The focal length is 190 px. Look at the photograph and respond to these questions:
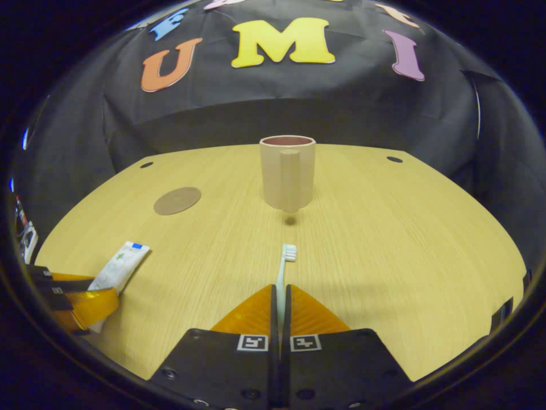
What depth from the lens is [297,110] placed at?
1.615 feet

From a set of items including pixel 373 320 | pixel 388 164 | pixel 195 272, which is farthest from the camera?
pixel 388 164

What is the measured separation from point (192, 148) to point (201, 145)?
39mm

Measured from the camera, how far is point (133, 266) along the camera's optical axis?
0.163 metres

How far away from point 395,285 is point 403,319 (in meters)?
0.044

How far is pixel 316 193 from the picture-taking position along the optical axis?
0.292 meters

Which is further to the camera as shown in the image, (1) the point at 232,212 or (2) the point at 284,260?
(1) the point at 232,212

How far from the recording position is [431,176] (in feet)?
1.133

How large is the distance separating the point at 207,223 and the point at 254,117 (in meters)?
0.449

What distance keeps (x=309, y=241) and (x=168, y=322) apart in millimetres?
184

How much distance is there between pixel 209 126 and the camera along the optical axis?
1.808 feet

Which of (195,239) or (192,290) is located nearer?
(192,290)

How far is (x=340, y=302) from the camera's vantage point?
0.133 meters

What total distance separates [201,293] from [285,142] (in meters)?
0.245

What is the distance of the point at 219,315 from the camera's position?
0.127 m

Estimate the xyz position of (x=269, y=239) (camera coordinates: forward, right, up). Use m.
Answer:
(0.209, -0.004, -0.045)

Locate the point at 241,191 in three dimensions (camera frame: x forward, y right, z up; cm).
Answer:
(30.9, -5.4, 2.7)

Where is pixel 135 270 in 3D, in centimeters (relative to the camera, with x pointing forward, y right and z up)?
(16.4, -17.4, -9.0)

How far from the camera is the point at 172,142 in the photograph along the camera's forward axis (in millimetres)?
585

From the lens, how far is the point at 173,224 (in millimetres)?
239

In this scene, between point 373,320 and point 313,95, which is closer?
point 373,320

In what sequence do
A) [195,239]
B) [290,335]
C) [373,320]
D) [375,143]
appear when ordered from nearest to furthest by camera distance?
[290,335] < [373,320] < [195,239] < [375,143]

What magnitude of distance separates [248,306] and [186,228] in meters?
0.169
